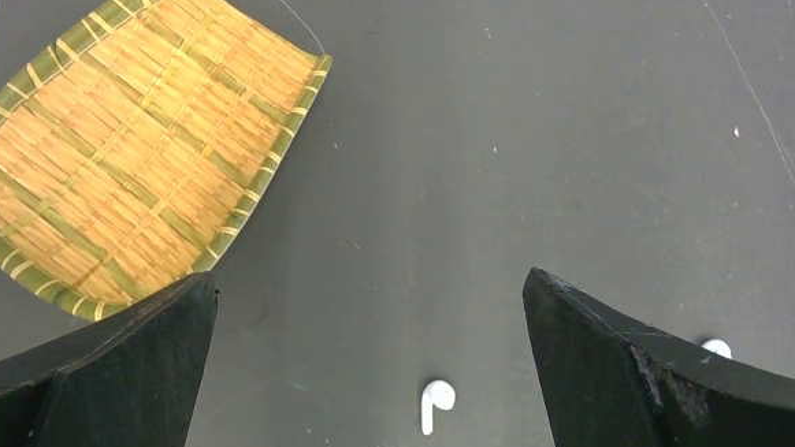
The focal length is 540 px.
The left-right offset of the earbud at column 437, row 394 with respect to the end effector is 41 millimetres right.
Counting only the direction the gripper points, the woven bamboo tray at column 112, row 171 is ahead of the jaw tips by 154 millimetres.
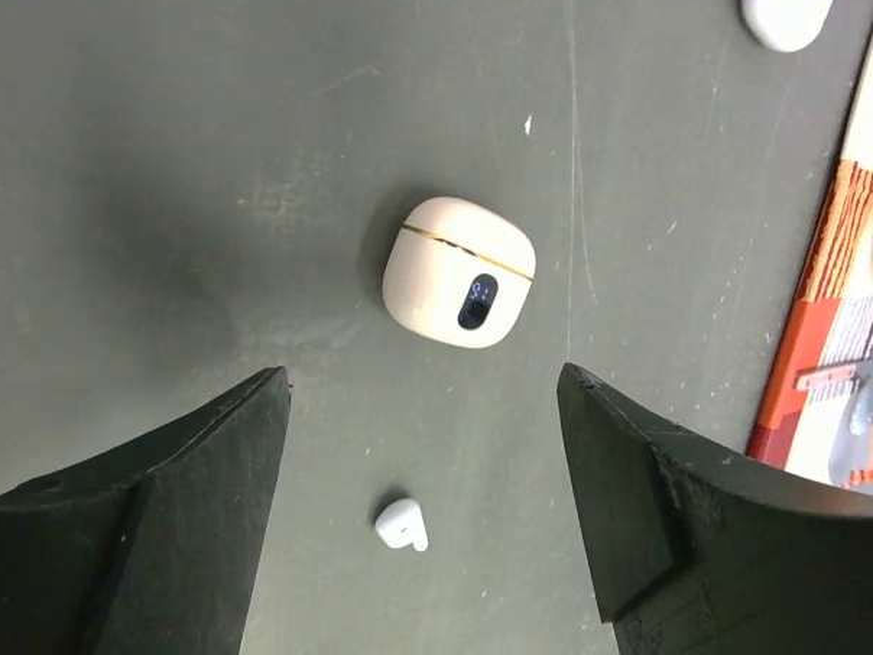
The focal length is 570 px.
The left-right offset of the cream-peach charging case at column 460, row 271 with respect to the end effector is 12 millimetres right.
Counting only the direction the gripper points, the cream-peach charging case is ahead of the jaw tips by 38 millimetres.
